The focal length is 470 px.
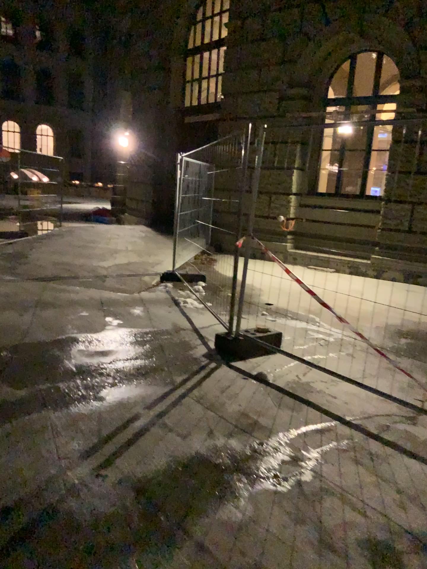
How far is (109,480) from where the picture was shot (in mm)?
2232

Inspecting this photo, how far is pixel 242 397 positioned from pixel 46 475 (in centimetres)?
147

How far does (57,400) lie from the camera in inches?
118

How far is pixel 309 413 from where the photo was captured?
3.14 meters

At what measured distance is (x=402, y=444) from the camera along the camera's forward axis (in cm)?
283

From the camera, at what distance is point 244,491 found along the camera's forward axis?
2.24 meters

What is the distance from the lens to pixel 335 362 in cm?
414

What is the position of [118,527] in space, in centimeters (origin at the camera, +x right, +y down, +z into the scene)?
(-39, 102, 195)

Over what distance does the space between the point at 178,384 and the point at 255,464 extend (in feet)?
3.55

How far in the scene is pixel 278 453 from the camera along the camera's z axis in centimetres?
260

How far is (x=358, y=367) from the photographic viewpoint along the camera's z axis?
4109 millimetres

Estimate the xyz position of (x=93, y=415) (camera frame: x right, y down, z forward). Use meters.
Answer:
(-0.71, 0.82, 2.83)

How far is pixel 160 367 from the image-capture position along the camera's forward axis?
3.74 meters

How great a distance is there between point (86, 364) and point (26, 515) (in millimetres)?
1727

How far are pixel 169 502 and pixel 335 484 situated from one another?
841 millimetres

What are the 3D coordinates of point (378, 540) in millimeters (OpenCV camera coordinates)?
(695, 1100, 1988)

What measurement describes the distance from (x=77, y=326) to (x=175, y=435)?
2.17m
